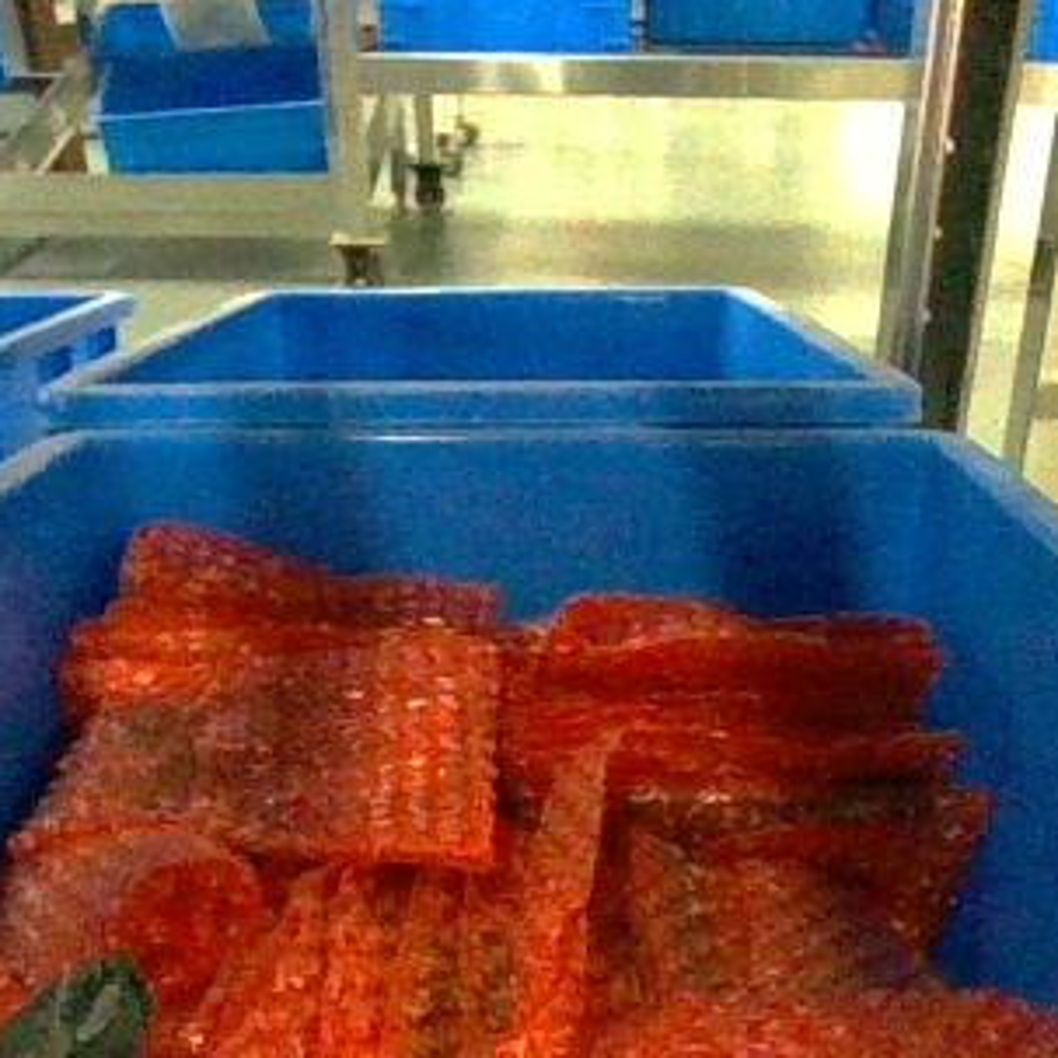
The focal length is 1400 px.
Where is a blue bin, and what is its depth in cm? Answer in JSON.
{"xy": [741, 343], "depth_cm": 89.3}
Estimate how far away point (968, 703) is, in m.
0.454
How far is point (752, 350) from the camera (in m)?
0.848
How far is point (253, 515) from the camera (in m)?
0.534
